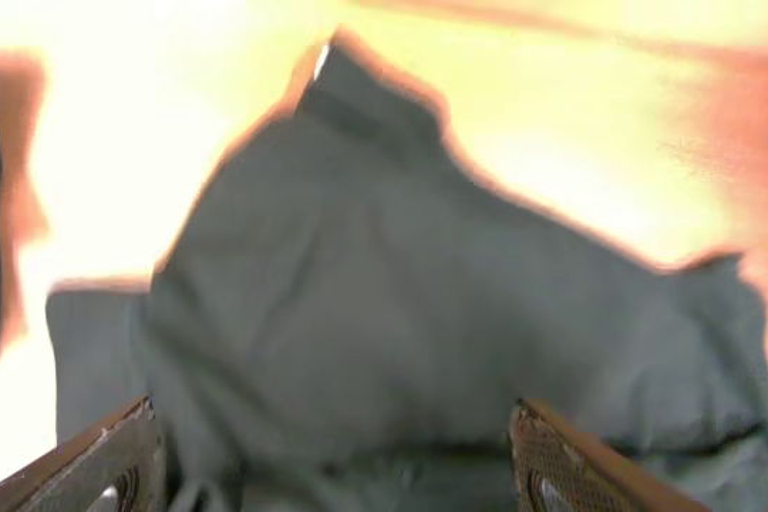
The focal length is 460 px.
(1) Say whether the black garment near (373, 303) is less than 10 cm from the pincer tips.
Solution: No
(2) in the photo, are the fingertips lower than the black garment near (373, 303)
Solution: Yes
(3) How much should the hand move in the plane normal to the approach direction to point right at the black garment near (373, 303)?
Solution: 2.6 cm right and 10.7 cm down
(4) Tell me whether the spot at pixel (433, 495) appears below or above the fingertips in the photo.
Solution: Below
